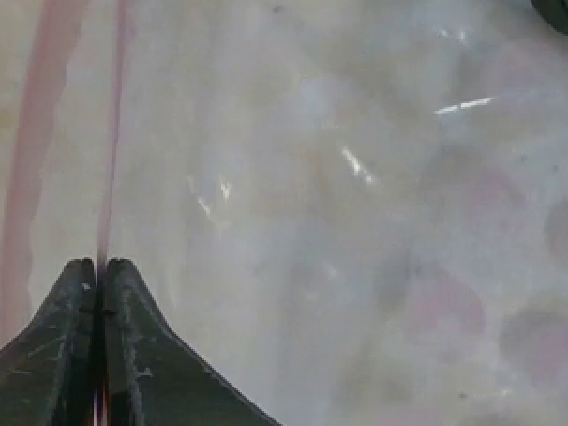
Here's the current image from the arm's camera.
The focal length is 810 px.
The depth of point (475, 415) is 0.288m.
In this image, the depth of point (435, 55) is roughly 0.284m.
Point (357, 19) is at a depth of 0.284m.
Point (338, 77) sits 0.285m from the camera.
The picture puts point (287, 4) at a depth of 0.285m.
